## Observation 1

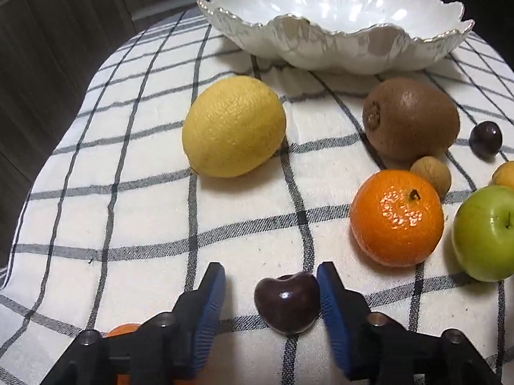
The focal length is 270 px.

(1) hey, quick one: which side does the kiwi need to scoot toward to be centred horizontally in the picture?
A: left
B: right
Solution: A
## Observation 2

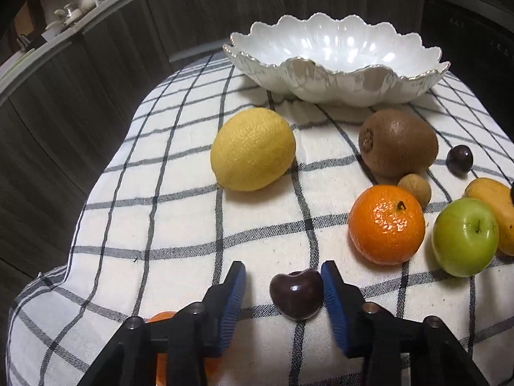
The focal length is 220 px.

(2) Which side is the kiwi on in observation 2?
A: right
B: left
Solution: A
